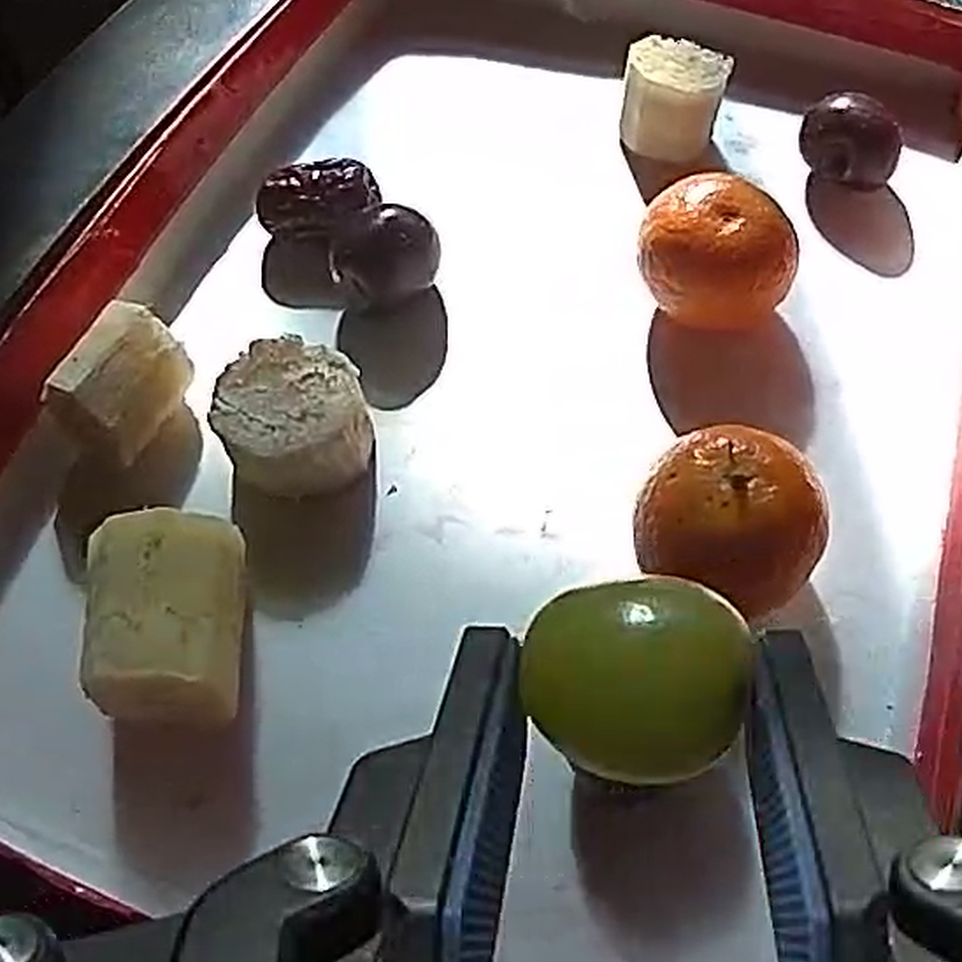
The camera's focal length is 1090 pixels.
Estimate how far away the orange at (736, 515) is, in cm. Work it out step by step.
Real span ≈ 3.5 cm
Edges: (650, 474), (821, 556)
Span in pixels = √((821 − 650)² + (556 − 474)²) = 190 px
Distance from the camera = focal length × real span / span in pixels = 1090 × 3.5 / 190 = 20.1 cm
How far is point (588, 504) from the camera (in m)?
0.23
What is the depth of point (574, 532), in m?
0.22
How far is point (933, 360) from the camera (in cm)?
25.6
